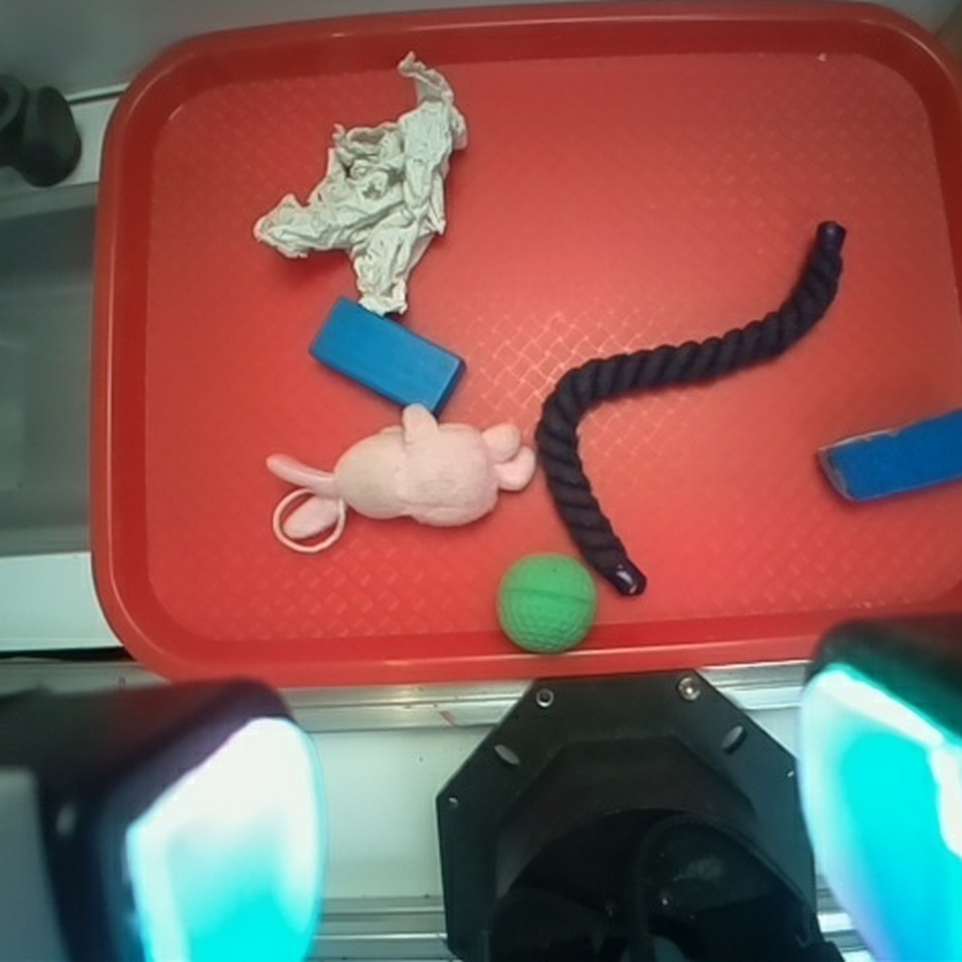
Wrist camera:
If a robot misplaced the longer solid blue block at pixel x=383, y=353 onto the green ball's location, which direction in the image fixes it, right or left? Left.
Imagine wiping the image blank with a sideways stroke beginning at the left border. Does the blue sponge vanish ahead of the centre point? No.
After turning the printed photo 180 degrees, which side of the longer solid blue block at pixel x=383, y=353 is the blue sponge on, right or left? Left.
